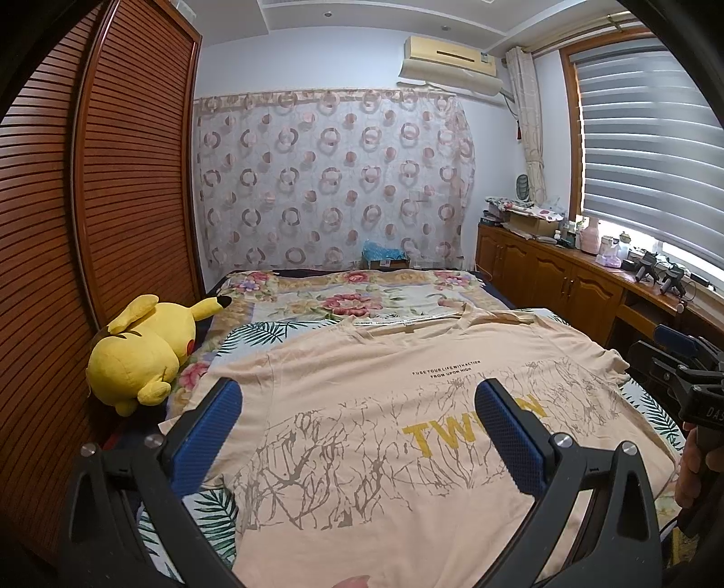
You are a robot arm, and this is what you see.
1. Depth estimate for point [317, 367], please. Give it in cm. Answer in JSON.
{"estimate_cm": 37.1}
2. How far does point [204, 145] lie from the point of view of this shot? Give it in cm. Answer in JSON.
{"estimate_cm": 169.9}
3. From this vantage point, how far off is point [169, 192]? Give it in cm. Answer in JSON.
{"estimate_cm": 89.7}
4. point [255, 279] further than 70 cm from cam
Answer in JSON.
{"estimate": true}
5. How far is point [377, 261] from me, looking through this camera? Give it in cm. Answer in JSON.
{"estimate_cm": 207.5}
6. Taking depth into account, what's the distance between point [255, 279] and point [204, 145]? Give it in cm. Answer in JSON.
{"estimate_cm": 134.4}
